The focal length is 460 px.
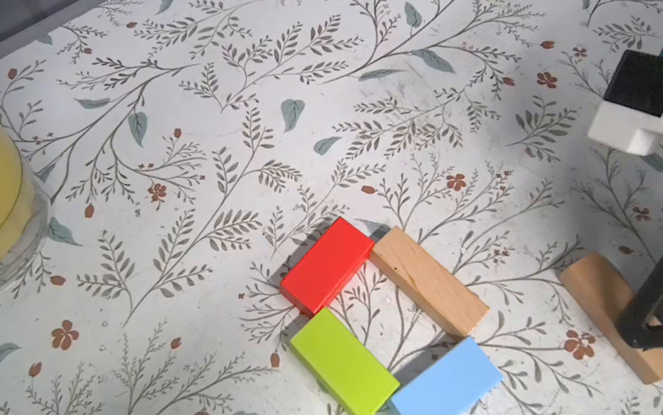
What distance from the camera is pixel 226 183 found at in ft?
1.090

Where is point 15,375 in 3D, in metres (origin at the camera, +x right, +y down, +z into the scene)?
(-0.187, 0.093, 0.254)

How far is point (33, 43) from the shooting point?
1.285ft

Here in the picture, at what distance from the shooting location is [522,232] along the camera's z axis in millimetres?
327

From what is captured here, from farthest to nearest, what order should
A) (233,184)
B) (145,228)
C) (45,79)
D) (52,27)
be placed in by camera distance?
(52,27) → (45,79) → (233,184) → (145,228)

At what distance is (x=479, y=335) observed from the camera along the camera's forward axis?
0.944ft

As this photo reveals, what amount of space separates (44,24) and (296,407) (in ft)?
1.242

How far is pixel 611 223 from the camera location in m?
0.335

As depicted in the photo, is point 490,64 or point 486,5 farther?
point 486,5

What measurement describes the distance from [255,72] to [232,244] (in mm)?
149

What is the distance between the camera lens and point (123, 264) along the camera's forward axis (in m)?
0.295

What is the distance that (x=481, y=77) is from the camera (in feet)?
1.310

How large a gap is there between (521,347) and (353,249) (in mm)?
116

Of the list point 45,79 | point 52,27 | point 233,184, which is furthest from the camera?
point 52,27

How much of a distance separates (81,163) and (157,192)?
0.064 m

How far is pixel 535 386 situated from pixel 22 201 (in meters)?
0.323

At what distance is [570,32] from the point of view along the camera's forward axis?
43.2 cm

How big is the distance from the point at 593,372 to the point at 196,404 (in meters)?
0.236

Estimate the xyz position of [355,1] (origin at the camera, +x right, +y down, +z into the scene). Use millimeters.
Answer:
(20, -171, 438)

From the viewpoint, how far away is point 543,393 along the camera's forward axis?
273 millimetres

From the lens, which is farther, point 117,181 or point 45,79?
point 45,79

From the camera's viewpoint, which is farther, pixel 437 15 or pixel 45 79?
pixel 437 15

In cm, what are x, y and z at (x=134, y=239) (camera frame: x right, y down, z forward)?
(-13.4, 2.1, 30.5)
